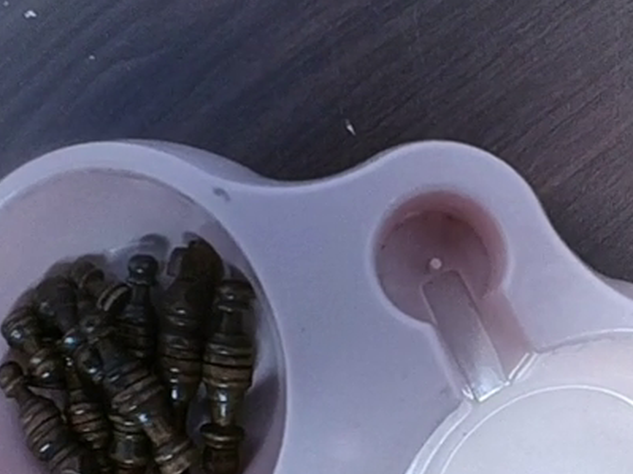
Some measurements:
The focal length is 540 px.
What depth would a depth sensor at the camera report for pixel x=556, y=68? 18.6 centimetres.
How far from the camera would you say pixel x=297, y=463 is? 12.5 centimetres.
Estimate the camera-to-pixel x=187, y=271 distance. 17.0 centimetres.
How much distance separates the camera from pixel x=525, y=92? 18.6 centimetres.
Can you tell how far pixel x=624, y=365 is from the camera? 13.8 centimetres.
